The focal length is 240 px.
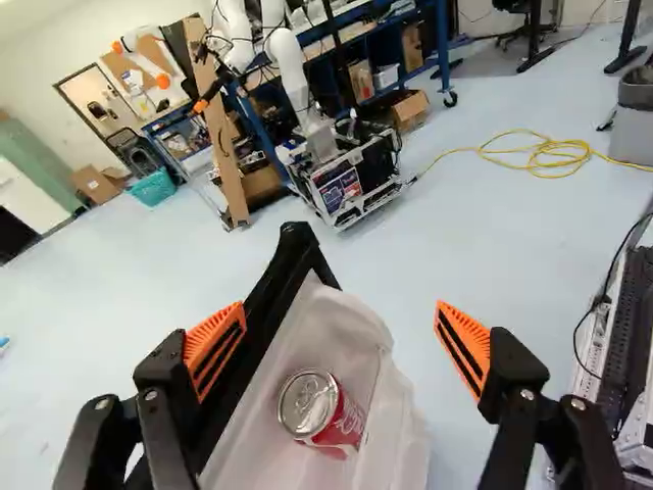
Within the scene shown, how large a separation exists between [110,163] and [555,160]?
670.1 centimetres

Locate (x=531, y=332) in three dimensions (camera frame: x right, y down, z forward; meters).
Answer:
(0.669, 0.266, 0.829)

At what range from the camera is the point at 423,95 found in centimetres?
214.3

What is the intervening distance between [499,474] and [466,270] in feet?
3.714

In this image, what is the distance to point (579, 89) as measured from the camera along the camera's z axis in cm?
180.5

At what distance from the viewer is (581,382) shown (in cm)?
61.8

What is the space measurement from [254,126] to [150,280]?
1473 mm

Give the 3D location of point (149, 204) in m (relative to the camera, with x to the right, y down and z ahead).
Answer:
(-2.570, -0.692, 3.332)

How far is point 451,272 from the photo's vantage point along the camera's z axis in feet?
3.603

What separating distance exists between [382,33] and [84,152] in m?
5.689

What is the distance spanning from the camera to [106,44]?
3.934 m

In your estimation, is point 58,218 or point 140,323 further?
point 58,218

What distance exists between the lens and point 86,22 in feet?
12.137

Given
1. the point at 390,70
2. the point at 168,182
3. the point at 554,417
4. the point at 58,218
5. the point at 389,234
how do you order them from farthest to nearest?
the point at 58,218 > the point at 168,182 > the point at 390,70 > the point at 389,234 > the point at 554,417

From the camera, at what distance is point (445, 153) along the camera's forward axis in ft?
5.865

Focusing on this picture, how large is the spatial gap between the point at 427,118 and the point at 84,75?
5703 millimetres

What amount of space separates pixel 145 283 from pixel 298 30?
214.0 centimetres

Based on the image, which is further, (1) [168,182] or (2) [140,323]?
(1) [168,182]

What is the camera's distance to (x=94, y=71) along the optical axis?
13.101 ft

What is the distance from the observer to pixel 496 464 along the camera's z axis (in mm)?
80

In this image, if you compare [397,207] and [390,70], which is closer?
[397,207]

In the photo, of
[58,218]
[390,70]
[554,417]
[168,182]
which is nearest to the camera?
[554,417]

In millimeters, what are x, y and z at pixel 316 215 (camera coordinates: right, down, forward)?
(-143, -287, 1799)
